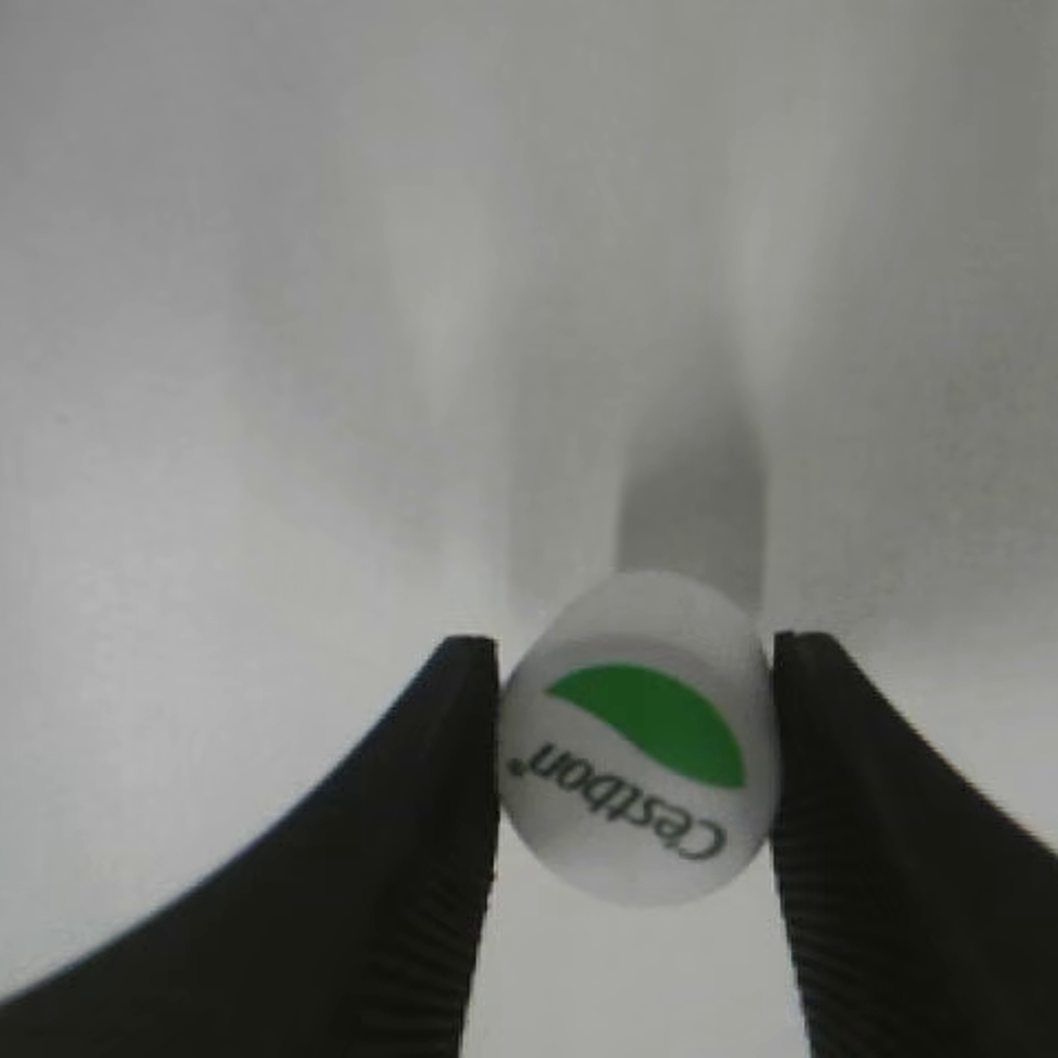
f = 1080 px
To grasp the cestbon bottle located at (x=635, y=737), the gripper must open about 0.028 m.
The depth of the cestbon bottle located at (x=635, y=737) is 0.108 m.
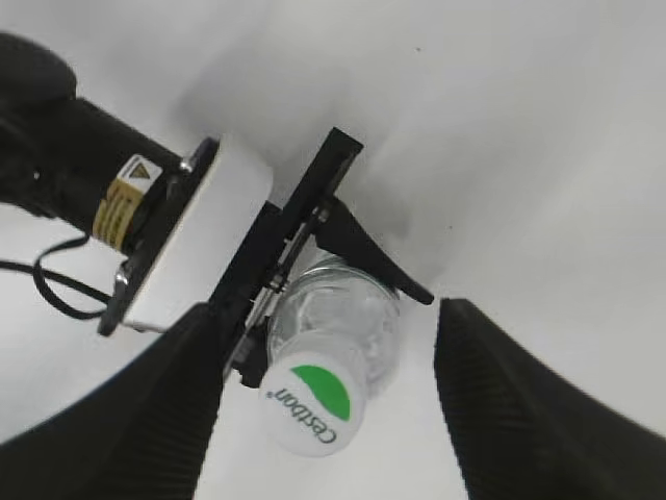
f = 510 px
To grasp the bottle located at (x=334, y=322), the gripper must open about 0.050 m.
The depth of the bottle located at (x=334, y=322) is 0.198 m.
